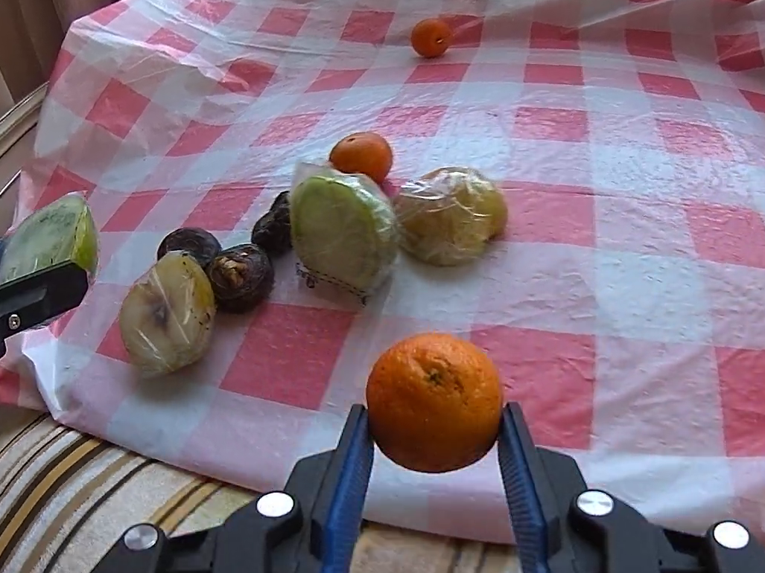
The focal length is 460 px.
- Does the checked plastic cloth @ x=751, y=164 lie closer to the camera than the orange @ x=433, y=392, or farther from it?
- Farther.
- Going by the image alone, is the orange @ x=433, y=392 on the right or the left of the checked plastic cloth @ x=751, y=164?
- Left.
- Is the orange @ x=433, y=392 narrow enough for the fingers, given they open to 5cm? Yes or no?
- Yes.
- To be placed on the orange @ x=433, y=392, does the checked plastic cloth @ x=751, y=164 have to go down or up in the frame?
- Down.
